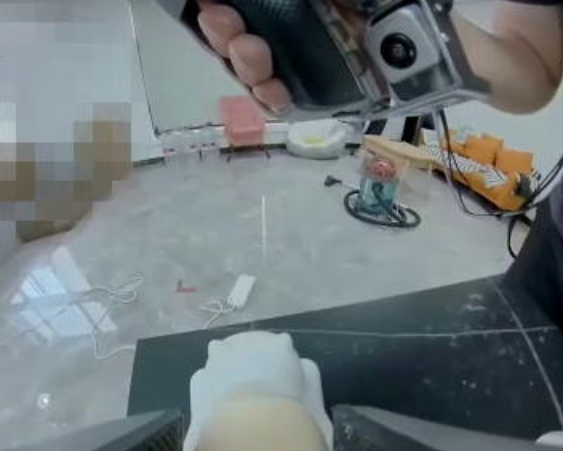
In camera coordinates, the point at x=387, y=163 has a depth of 189 cm.
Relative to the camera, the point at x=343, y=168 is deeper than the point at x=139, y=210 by 84 cm.
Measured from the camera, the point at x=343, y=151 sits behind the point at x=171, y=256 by 221 cm.
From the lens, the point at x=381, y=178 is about 188 cm away.
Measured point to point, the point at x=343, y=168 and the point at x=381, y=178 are 125 cm apart.
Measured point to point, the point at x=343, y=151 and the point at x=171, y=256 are 308 cm apart.
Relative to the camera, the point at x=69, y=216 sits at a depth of 214 cm.
